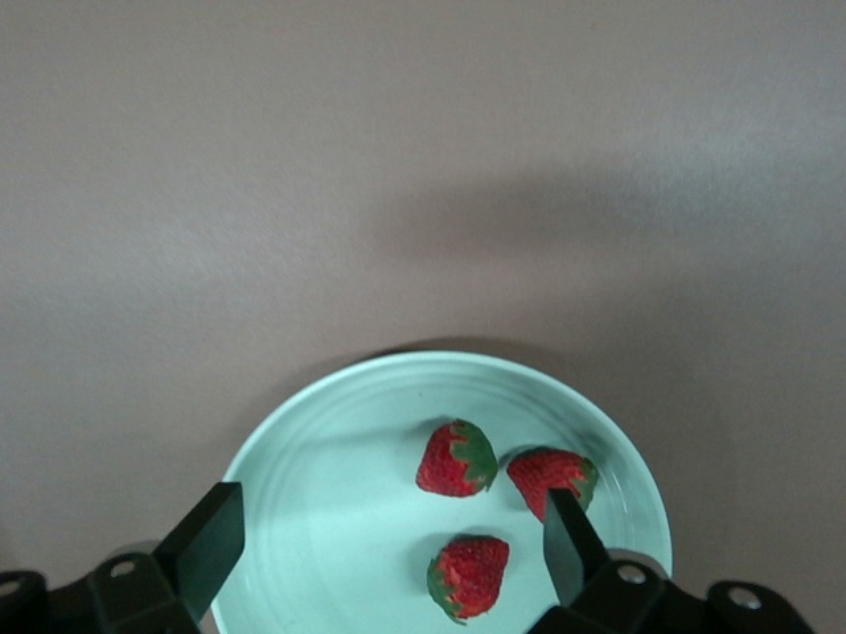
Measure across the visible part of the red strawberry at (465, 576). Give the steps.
Physical size ~ 3.2 cm
Edges: (428, 567), (500, 586)
Size in pixels = sqrt((500 - 428)**2 + (586 - 567)**2) = 74 px
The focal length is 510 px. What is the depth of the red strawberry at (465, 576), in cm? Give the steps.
Distance = focal length * physical size / size in pixels = 510 * 3.2 / 74 = 22.1 cm
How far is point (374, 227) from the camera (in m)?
0.22
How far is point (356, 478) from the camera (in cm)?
23.5
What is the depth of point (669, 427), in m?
0.23
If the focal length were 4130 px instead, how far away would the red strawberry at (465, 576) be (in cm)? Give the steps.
Distance = focal length * physical size / size in pixels = 4130 * 3.2 / 74 = 178.6 cm
